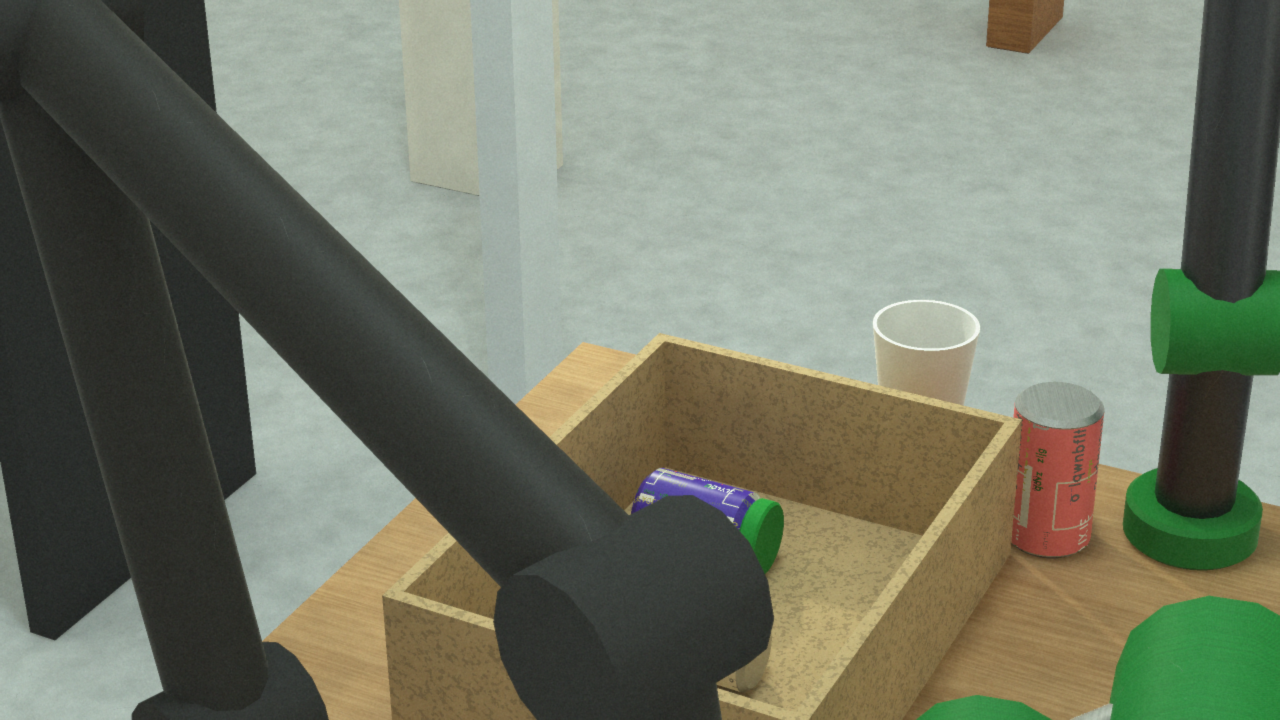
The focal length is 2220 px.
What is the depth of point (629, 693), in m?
0.899
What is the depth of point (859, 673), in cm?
140.8
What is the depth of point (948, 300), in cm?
394.5
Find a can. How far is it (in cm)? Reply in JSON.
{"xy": [1056, 468], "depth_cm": 164.8}
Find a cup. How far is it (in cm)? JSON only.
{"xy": [926, 348], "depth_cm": 183.8}
